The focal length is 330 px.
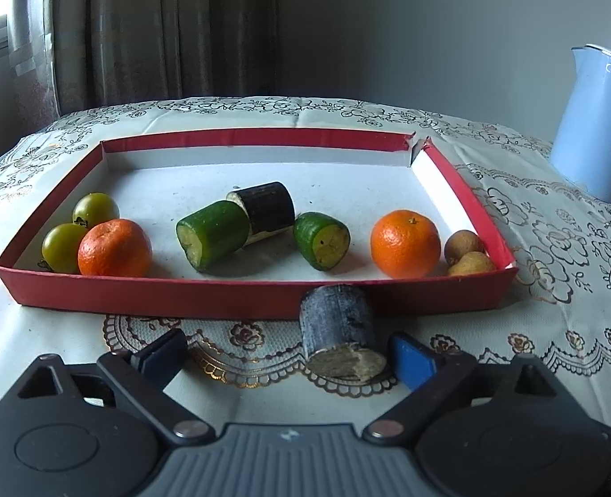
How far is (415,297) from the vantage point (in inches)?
6.18

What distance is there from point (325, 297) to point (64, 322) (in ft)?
0.49

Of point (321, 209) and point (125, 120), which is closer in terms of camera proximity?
point (321, 209)

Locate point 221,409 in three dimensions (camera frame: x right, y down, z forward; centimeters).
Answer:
(-3.6, 7.0, 12.9)

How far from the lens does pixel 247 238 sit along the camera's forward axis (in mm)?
193

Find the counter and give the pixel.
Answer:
(9, 350)

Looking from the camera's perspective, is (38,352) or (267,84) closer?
(38,352)

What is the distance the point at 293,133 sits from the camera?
291 millimetres

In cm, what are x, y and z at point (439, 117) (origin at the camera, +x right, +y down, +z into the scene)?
(23.7, -22.8, 51.7)

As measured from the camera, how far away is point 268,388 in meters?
0.14

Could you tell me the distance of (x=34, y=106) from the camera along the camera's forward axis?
491 millimetres

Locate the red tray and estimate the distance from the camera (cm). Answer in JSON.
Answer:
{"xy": [254, 294], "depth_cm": 14.7}

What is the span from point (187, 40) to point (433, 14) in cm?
74.7

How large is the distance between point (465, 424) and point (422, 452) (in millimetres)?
13

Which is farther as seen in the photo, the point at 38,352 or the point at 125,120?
the point at 125,120

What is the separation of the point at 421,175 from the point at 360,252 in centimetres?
13.2

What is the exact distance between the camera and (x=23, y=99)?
18.91 inches

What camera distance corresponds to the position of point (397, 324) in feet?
0.55

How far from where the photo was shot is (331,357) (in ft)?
0.42
